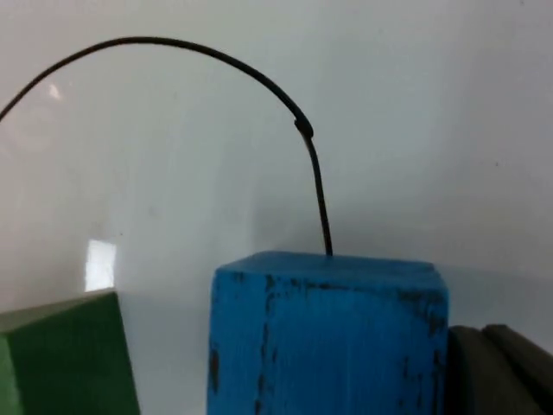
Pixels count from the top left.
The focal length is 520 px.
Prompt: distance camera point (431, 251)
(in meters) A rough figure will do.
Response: 0.16 meters

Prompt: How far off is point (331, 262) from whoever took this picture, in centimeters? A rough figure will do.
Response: 14 centimeters

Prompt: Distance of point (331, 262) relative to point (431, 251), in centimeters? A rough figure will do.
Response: 4 centimeters

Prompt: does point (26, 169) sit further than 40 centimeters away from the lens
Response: no

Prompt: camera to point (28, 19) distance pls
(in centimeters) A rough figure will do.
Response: 19 centimeters

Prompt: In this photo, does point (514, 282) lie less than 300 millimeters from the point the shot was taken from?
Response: yes

